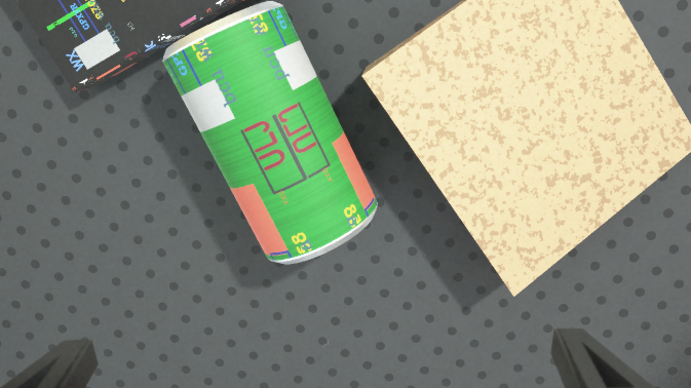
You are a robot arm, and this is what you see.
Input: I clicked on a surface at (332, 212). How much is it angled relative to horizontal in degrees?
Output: 29 degrees
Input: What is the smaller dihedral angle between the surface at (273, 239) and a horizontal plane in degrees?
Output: 32 degrees
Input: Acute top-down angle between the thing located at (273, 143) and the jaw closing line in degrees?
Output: 67 degrees
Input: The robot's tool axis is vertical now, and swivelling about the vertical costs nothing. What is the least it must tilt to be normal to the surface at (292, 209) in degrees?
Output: 0 degrees
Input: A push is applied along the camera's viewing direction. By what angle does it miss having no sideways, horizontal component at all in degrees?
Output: 18 degrees
